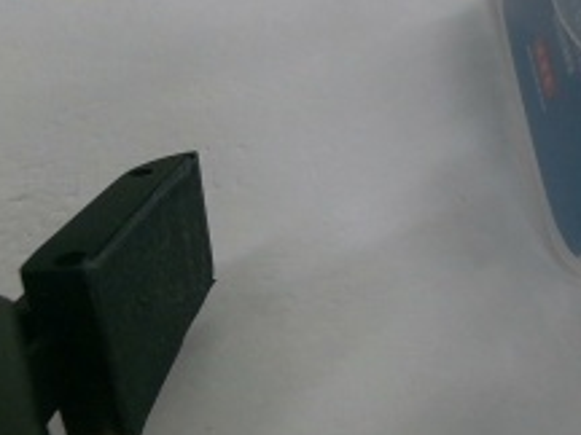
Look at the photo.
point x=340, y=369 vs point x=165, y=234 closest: Point x=165, y=234.
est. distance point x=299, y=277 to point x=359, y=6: 0.089 m.
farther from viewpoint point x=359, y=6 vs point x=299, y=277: Point x=359, y=6.
